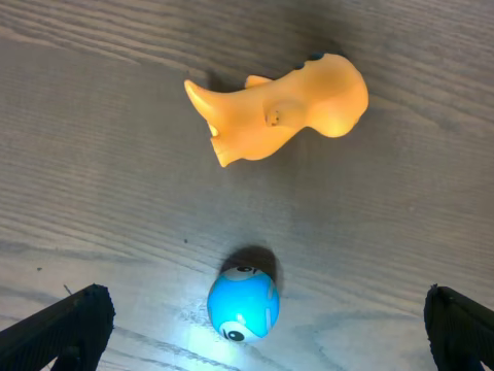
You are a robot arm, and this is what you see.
### If the jaws kept going straight ahead, would they pass within 0.05 metres of the blue ball?
No

### How far do the fingertips need to slide left or right to match up with the yellow toy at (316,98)? Answer in a sentence.
I'd say 0.041 metres right.

### Please tell me the depth of the blue ball as seen from the camera. Answer in a sentence.
That's 0.252 metres.

### How far is it, along the gripper's heading, from the fingertips to the yellow toy? Answer in a sentence.
It's 0.195 metres.

### To aim the TCP right at the yellow toy, is that up or down in the image? Tell me briefly.
Looks like up.

